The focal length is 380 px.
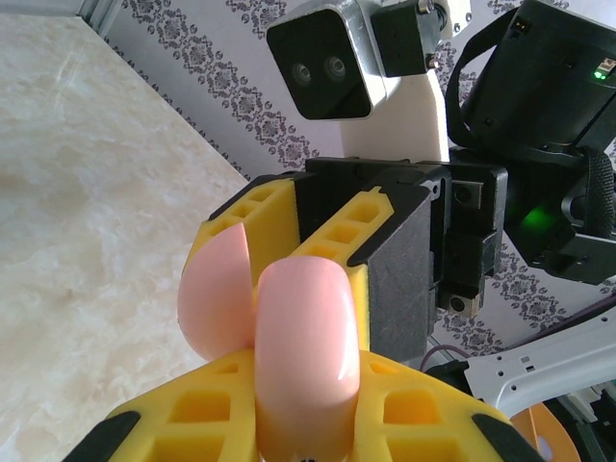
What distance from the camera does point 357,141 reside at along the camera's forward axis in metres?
0.18

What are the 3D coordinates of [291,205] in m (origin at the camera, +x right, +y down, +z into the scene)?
(-0.004, -0.012, 0.160)

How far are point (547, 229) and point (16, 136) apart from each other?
1.586ft

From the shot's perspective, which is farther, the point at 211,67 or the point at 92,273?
the point at 211,67

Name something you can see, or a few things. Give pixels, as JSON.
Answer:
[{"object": "lid", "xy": [216, 298]}]

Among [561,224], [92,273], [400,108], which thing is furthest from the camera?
[92,273]

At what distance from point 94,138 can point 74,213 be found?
132 millimetres

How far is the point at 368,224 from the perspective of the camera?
0.382 ft

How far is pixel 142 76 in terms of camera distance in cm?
70.2

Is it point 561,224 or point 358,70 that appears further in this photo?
point 561,224

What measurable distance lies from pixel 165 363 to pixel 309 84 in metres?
0.30

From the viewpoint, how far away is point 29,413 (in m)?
0.27

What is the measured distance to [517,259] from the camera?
0.68 m

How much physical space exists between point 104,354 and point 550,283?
0.72m

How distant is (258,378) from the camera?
0.07 m

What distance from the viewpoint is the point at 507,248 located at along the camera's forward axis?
0.68 m

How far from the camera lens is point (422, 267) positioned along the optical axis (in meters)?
0.12

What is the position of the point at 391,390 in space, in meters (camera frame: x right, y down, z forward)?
(0.017, 0.029, 0.070)
